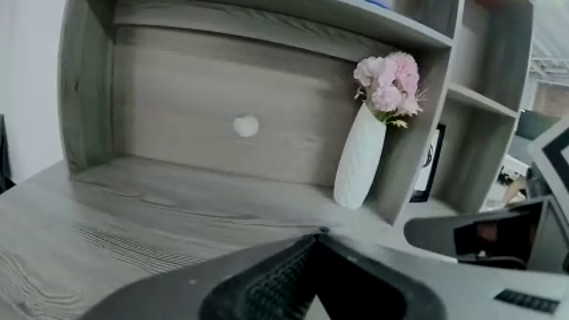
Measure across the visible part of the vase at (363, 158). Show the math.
True span ≈ 6.7 cm
Opposite edges: (343, 152), (378, 163)
Span in pixels = √((378 - 343)² + (163 - 152)²) = 37 px
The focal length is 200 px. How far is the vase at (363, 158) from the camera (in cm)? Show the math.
Depth = focal length · true span / span in pixels = 200 · 6.7 / 37 = 36.2 cm
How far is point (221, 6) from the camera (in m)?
0.298
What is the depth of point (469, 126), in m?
0.456
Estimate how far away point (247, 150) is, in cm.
40.1
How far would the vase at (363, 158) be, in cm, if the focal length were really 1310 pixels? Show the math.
Depth = focal length · true span / span in pixels = 1310 · 6.7 / 37 = 237.2 cm
